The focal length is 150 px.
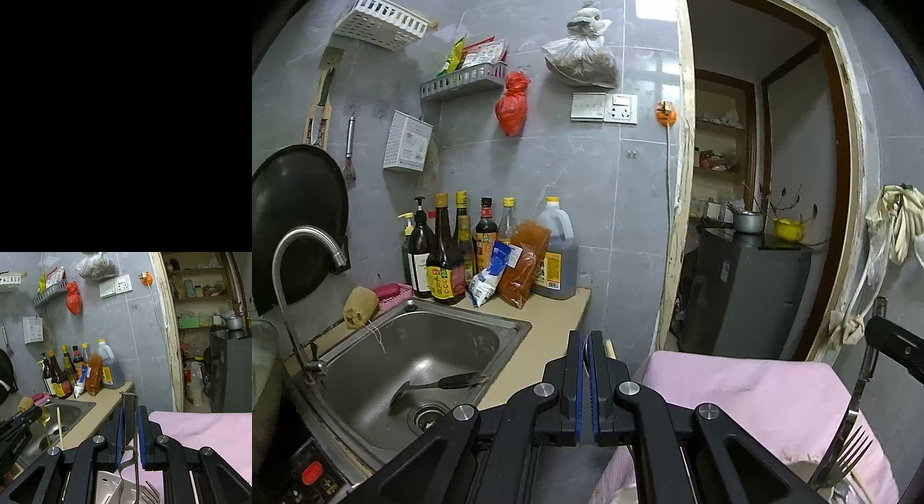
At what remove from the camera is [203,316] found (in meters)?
1.576

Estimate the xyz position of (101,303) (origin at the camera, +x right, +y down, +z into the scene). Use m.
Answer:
(-0.125, -0.379, 0.680)

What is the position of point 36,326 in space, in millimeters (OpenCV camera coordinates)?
(-524, -298, 705)

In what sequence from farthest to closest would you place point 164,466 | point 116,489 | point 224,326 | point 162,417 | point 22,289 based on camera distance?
1. point 224,326
2. point 22,289
3. point 162,417
4. point 116,489
5. point 164,466

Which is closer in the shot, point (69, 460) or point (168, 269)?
point (69, 460)

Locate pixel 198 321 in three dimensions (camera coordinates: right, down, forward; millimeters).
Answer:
(856, -662, 1508)

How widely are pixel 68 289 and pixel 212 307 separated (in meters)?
1.733

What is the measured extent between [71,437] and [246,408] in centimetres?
131.5

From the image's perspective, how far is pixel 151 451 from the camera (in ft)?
0.242

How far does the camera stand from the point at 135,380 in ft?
2.578

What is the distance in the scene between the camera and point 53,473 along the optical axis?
2.05 inches

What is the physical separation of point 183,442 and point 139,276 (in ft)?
2.211

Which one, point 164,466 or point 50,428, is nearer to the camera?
point 164,466

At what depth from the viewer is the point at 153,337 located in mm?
660

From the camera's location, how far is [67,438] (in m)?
0.434

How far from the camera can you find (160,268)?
1.696ft

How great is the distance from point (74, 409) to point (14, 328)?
584mm

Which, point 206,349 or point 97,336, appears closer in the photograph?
point 97,336

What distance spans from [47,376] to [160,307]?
2.243ft

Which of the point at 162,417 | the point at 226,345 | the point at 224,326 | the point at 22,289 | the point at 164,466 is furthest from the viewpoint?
the point at 224,326

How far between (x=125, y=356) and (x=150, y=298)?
316 millimetres

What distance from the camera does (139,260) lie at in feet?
1.720

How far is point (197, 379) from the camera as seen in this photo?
1.493 metres
